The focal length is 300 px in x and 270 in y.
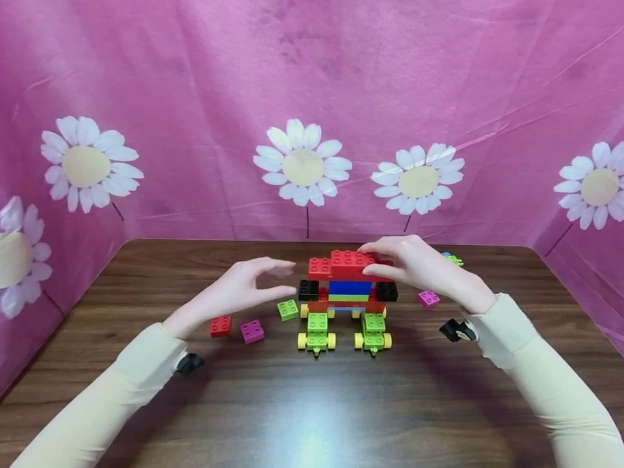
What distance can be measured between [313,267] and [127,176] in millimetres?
436

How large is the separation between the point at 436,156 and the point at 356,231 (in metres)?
0.252

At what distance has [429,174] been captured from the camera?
560 millimetres

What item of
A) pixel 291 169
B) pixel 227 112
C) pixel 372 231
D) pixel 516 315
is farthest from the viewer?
pixel 372 231

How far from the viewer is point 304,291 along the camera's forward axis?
47.2 cm

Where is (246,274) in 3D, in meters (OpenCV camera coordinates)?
(-0.087, 0.061, 0.418)

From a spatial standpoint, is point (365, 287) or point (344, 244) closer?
point (365, 287)

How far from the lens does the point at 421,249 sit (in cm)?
36.5

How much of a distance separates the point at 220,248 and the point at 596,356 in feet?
2.612

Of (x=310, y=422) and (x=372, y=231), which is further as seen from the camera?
(x=372, y=231)

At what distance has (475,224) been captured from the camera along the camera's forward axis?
2.219 feet

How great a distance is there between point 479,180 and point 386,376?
45.2 centimetres

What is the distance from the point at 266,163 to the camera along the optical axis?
1.849ft

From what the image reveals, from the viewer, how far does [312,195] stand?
61.1 cm

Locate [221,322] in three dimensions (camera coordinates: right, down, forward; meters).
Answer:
(-0.152, 0.166, 0.530)

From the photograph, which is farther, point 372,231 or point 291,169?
point 372,231

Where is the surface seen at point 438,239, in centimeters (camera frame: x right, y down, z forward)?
(31.2, 1.5, 71.1)

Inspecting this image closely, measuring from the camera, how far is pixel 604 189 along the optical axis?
1.711 feet

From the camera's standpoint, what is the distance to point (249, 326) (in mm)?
522

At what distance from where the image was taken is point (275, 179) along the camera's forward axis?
0.589 meters

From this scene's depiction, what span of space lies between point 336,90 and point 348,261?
0.963 feet

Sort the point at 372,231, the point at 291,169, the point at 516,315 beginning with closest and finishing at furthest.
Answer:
1. the point at 516,315
2. the point at 291,169
3. the point at 372,231

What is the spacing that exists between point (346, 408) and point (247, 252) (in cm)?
43.9
